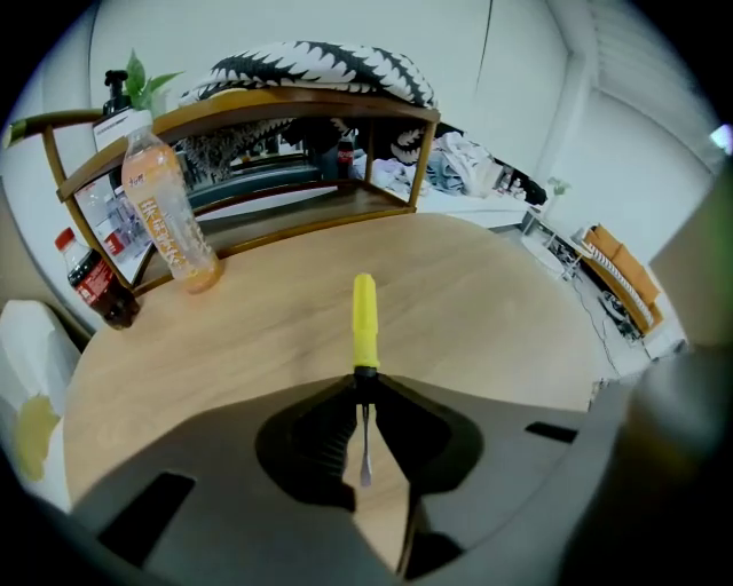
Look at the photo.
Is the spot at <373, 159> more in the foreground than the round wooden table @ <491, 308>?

no

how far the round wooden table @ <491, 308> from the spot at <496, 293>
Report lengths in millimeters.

~40 mm

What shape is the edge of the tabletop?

The tabletop has a rounded, curved edge.

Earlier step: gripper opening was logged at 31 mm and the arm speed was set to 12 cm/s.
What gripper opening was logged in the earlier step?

31 mm

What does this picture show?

A gripper holds a small screwdriver over a wooden table, with drink bottles, a wooden rack and a cluttered white room beyond.

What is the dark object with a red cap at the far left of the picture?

A bottle of cola

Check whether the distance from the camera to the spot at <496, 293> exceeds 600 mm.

no

